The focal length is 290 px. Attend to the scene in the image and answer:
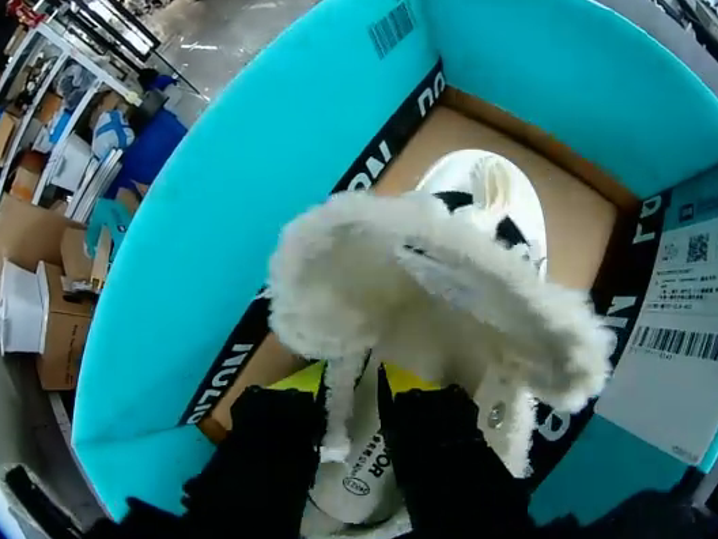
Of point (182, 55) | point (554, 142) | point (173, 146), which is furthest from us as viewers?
point (182, 55)

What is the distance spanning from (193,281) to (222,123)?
0.07 m

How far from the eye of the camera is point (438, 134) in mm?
208

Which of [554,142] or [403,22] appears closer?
[403,22]

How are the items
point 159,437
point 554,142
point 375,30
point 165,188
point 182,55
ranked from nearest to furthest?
point 165,188, point 375,30, point 159,437, point 554,142, point 182,55

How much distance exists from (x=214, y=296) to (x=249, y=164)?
0.213 ft

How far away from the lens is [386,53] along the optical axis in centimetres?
12.0

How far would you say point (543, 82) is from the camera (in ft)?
0.40

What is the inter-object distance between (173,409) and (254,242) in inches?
4.95

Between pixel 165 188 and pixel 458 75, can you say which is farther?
pixel 458 75

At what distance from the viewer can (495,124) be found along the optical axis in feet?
0.63

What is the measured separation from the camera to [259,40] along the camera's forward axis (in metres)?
1.50

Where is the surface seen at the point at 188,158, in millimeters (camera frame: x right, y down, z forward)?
(-59, -38, 81)

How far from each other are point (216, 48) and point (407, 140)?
101.05 inches

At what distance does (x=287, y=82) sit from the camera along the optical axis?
0.09 m

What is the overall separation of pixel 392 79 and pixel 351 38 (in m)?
0.04

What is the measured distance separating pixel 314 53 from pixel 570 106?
0.506 ft

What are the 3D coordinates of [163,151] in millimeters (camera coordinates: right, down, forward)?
(-1214, -721, 1375)

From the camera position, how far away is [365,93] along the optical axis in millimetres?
127

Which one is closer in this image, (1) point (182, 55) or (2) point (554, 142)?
(2) point (554, 142)

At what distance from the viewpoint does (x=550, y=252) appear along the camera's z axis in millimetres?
173

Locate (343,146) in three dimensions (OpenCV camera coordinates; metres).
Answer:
(-0.008, -0.063, 0.139)

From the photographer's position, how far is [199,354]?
137mm
